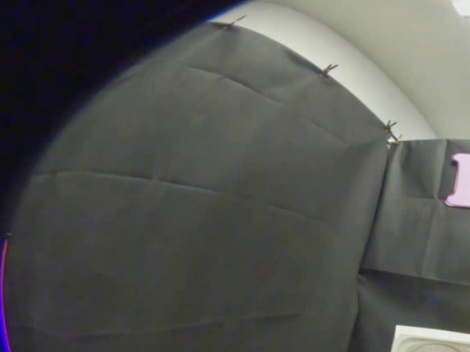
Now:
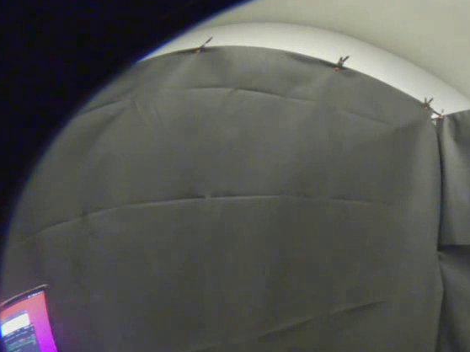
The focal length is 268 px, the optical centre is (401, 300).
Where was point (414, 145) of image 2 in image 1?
[362, 166]
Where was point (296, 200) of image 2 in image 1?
[235, 200]
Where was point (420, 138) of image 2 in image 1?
[370, 160]
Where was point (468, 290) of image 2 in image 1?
[380, 316]
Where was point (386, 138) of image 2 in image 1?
[337, 155]
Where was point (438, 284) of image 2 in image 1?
[353, 305]
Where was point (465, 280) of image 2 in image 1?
[379, 305]
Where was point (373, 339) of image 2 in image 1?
[279, 351]
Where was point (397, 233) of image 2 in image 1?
[322, 250]
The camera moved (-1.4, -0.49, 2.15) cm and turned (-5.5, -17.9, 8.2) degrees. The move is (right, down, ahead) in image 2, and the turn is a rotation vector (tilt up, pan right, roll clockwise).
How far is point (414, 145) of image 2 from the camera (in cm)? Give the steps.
Match in image 1: (362, 166)
Lens distortion: too large to triangulate
Depth ≈ 108.6 cm
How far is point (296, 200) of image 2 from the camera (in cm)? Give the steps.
Match in image 1: (235, 200)
Lens distortion: too large to triangulate
Depth ≈ 71.5 cm
